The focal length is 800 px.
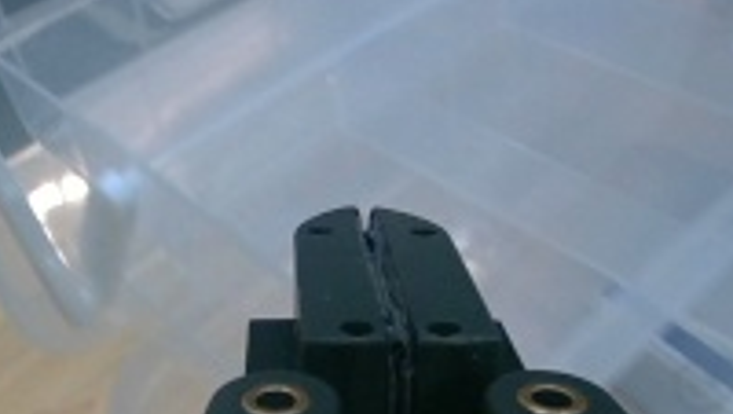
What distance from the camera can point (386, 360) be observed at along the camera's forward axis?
8.5cm

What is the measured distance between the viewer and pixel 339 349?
0.085 m

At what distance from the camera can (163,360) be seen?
34.9cm

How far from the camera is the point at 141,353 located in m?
0.355

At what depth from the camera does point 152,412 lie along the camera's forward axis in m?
0.329

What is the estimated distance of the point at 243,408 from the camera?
7.5 centimetres

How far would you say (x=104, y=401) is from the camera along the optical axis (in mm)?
339

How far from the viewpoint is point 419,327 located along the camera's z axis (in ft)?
0.291
